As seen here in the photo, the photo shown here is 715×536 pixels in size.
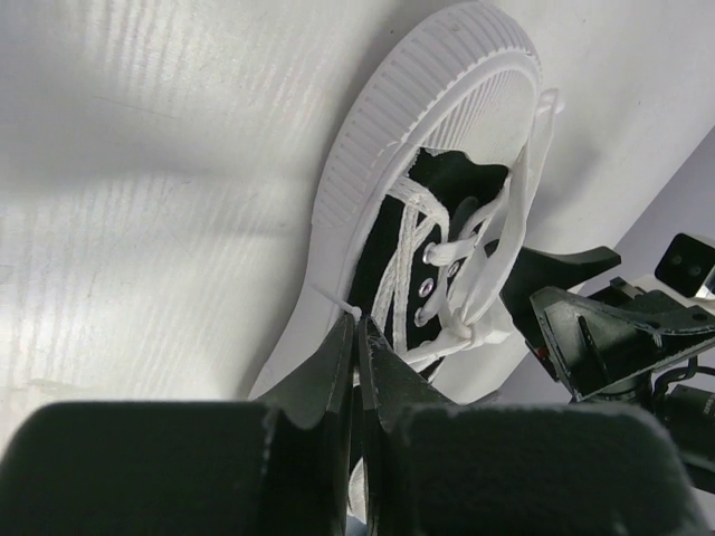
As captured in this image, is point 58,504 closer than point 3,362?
Yes

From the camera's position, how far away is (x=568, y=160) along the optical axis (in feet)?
1.10

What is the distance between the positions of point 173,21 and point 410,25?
86 millimetres

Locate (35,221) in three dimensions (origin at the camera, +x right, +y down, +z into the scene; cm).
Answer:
(-8.9, -1.5, 11.9)

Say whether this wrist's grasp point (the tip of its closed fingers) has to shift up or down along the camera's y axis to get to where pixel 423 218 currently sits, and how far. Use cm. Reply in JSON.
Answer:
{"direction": "up", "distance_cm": 3.8}

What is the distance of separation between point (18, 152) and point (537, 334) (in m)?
0.32

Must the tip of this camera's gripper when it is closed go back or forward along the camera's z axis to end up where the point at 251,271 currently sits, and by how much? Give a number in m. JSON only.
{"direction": "forward", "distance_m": 0.038}

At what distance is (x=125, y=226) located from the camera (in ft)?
0.45

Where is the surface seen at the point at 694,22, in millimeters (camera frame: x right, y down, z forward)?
(250, -189, 326)

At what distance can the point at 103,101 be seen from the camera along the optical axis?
0.11m

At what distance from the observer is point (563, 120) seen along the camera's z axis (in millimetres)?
285

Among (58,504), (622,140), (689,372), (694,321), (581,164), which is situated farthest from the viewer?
(622,140)

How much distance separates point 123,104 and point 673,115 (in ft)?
1.70

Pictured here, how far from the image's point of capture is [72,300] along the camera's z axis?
0.464 ft

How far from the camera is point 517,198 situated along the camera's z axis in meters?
0.20

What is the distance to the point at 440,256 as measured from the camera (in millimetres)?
172

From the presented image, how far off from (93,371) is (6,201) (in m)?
0.08

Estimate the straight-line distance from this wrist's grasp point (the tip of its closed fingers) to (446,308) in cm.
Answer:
5.6

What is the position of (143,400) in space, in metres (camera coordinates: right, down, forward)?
(-0.097, 0.056, 0.195)

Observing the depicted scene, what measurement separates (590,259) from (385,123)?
275 mm

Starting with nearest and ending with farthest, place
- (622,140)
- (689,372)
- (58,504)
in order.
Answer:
(58,504), (689,372), (622,140)

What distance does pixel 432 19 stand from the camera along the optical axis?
14.7cm

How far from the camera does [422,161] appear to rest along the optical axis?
0.498 feet

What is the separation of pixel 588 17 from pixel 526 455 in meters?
0.27

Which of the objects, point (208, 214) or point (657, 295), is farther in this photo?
point (657, 295)

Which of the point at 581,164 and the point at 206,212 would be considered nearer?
the point at 206,212

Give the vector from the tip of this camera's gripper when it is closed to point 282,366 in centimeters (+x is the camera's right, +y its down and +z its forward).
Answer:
(-3.8, 2.9, 7.1)
